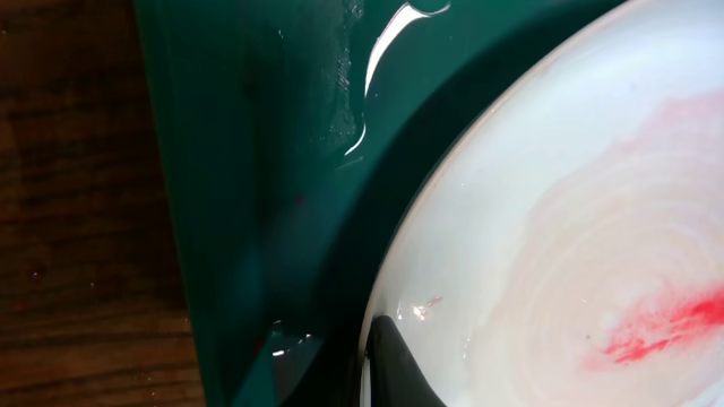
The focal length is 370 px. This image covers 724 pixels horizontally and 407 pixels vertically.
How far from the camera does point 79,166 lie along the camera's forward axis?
0.253 feet

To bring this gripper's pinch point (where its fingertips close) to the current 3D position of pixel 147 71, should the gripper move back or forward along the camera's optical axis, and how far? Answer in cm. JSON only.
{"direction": "back", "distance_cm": 2.2}

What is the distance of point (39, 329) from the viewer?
0.087m

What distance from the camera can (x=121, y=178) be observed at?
79 millimetres

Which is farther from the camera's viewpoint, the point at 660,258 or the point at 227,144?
the point at 660,258

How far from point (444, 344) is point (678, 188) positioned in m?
0.079

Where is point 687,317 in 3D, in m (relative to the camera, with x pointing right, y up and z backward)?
(0.108, -0.037, -0.120)

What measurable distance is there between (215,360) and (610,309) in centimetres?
11.7

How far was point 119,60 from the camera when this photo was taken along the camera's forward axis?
0.072 meters

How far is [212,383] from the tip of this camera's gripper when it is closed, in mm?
43

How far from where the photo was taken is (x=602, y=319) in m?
0.113

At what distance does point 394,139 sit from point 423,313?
48mm

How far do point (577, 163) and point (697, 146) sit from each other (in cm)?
3.7

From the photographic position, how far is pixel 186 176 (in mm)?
80

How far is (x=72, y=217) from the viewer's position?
8.0cm

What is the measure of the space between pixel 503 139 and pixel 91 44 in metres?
0.090

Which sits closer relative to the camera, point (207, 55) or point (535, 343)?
point (207, 55)

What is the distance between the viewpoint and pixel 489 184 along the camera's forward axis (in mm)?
91

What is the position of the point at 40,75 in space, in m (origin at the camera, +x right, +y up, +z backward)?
(-0.063, 0.025, -0.071)

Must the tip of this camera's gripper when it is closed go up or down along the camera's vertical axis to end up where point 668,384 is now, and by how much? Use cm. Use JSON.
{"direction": "down", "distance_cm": 3.0}

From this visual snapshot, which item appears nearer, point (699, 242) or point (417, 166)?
point (417, 166)

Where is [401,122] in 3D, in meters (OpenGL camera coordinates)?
(0.009, 0.019, -0.084)

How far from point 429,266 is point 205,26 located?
74 mm

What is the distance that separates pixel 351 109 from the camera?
81 mm

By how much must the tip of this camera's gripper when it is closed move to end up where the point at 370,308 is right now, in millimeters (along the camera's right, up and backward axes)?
(3, 7, -2)
